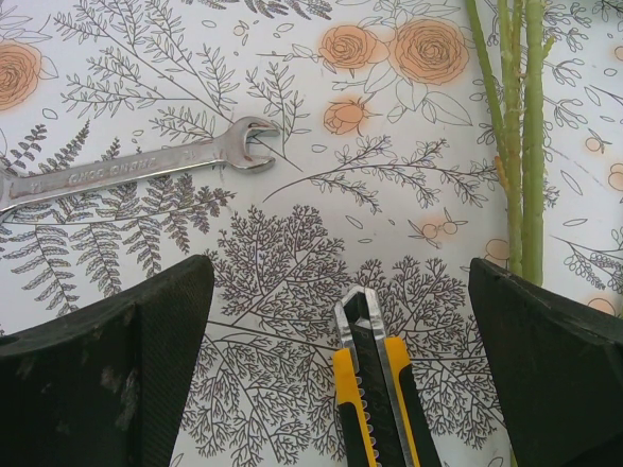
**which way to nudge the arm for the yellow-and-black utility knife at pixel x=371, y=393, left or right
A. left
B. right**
B

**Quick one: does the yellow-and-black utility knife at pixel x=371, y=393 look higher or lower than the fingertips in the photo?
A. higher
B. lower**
B

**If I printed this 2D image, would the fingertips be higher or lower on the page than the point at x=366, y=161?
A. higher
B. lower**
B

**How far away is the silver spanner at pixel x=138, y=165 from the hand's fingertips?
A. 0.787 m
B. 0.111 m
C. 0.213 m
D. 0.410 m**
B

